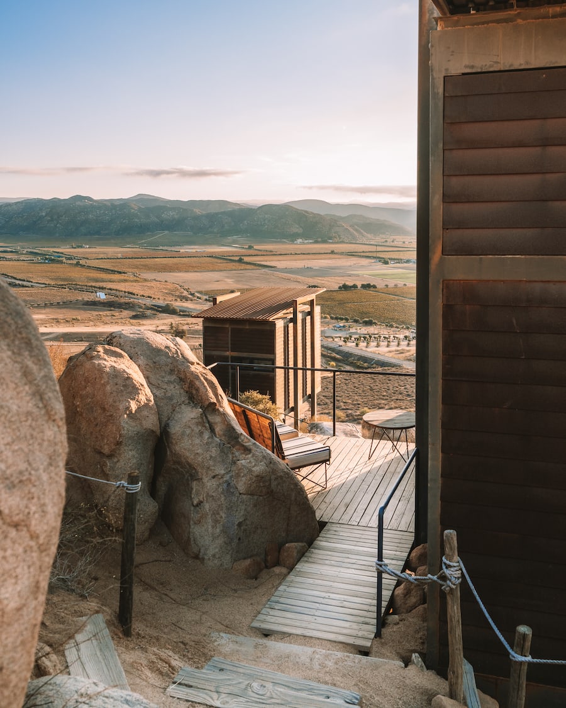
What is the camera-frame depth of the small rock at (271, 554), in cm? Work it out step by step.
Edge pixels: (272, 543), (271, 568)
Actual size across the line of sight ~ 27.1 cm
Size in pixels = sqrt((272 - 271)**2 + (568 - 543)**2) = 25 px
Focal length ~ 650 px
Distance from the camera = focal length * actual size / size in pixels = 650 * 27.1 / 25 = 704.6 cm
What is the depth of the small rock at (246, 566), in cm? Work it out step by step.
Edge pixels: (231, 568), (265, 568)
Actual size across the line of sight ~ 34.0 cm
Size in pixels = 265 - 231 = 34 px
Distance from the camera = focal length * actual size / size in pixels = 650 * 34.0 / 34 = 650.0 cm
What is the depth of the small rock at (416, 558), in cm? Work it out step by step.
Edge pixels: (426, 543), (414, 573)
Actual size across the line of sight ~ 33.9 cm
Size in pixels = sqrt((426 - 414)**2 + (573 - 543)**2) = 32 px
Distance from the camera = focal length * actual size / size in pixels = 650 * 33.9 / 32 = 688.6 cm
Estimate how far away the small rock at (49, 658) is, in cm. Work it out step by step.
Edge pixels: (40, 642), (40, 676)
Actual size across the line of sight ~ 19.4 cm
Size in pixels = 676 - 642 = 34 px
Distance from the camera = focal length * actual size / size in pixels = 650 * 19.4 / 34 = 370.9 cm
